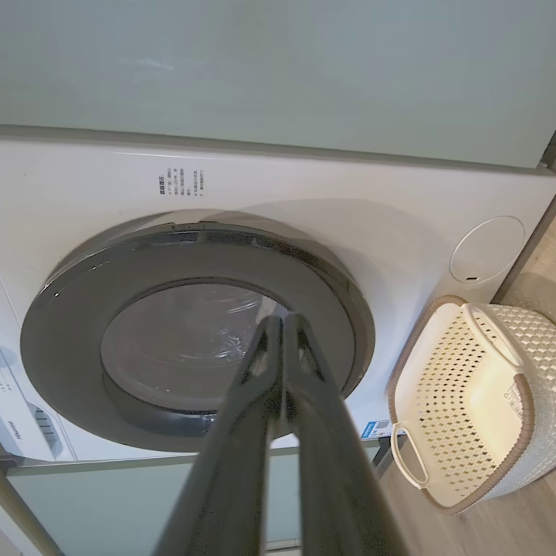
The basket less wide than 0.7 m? Yes
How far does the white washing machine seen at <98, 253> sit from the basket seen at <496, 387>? 0.606 m
